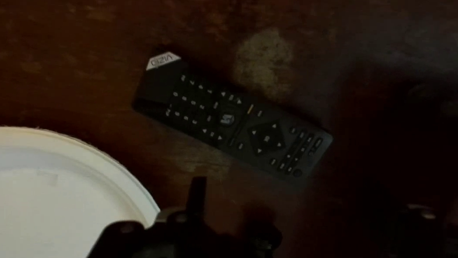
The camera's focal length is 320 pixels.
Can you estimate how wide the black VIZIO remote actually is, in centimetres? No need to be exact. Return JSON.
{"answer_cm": 5}
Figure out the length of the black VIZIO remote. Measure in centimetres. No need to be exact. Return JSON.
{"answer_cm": 16}
